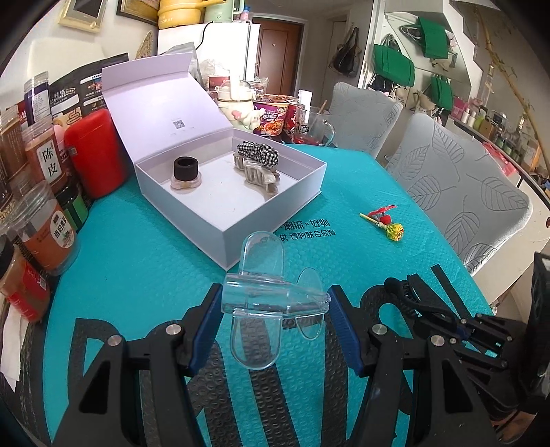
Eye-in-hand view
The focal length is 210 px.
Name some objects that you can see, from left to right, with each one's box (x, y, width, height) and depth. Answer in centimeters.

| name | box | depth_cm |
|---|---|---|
| white cardboard box | [102, 54, 224, 216] | 30.7 |
| red container | [208, 75, 22, 16] | 41.0 |
| checkered hair claw clip | [233, 141, 46, 54] | 32.8 |
| instant noodle cup | [253, 94, 43, 43] | 48.9 |
| red container | [283, 102, 16, 30] | 59.9 |
| glass mug | [293, 105, 43, 41] | 45.1 |
| gray leaf-patterned chair | [328, 83, 75, 75] | 72.3 |
| yellow wrapped lollipop | [360, 214, 44, 27] | 27.6 |

